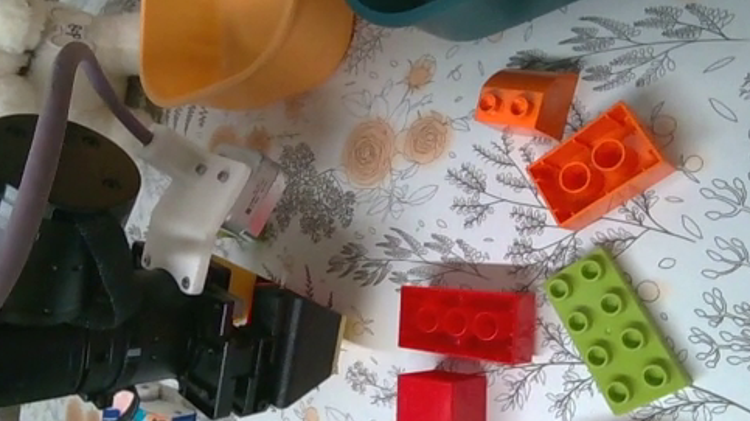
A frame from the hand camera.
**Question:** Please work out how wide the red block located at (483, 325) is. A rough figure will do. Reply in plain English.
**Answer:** Side to side, the width of the red block located at (483, 325) is about 3 centimeters.

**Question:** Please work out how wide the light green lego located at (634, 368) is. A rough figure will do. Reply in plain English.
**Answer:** Side to side, the width of the light green lego located at (634, 368) is about 3 centimeters.

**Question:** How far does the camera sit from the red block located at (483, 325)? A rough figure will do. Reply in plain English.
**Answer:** In camera coordinates, the red block located at (483, 325) has a depth of 28 centimeters.

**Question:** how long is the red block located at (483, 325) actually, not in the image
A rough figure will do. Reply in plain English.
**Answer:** The longest visible dimension of the red block located at (483, 325) is 7 centimeters.

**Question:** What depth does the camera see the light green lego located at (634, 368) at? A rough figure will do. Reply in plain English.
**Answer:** The light green lego located at (634, 368) sits 24 centimeters from the camera.

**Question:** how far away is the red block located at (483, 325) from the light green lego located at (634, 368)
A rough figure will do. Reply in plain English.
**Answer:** As the crow flies, the light green lego located at (634, 368) to the red block located at (483, 325) is 6 centimeters.

